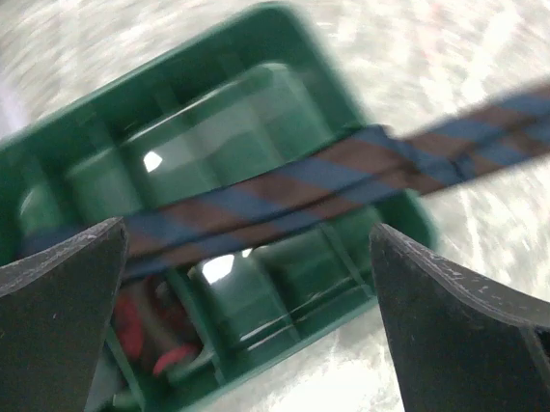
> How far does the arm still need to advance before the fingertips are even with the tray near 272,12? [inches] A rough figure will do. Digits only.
9
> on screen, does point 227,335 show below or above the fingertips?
below
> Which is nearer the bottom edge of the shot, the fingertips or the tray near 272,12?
the fingertips
